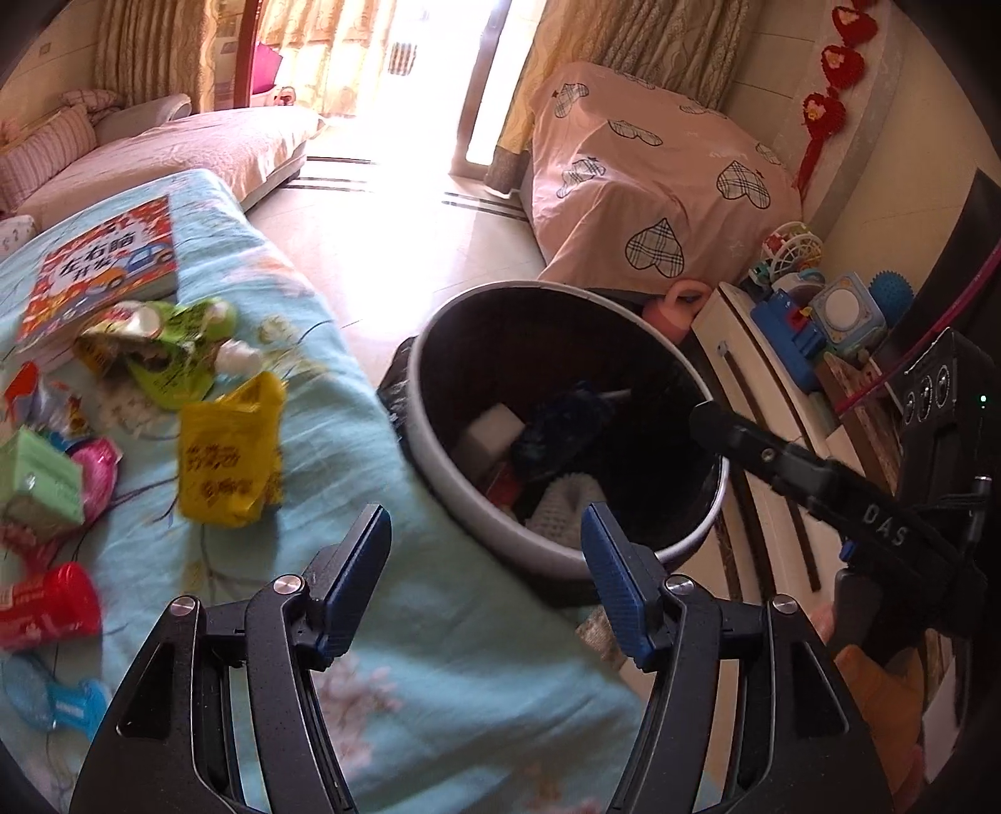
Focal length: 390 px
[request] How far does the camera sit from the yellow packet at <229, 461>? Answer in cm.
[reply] 12.7
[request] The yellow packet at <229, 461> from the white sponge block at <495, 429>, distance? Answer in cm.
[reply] 20.5
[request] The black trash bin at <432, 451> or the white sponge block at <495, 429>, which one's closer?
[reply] black trash bin
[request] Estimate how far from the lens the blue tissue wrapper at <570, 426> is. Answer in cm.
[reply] 30.0
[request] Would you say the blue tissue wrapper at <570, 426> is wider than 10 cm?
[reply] No
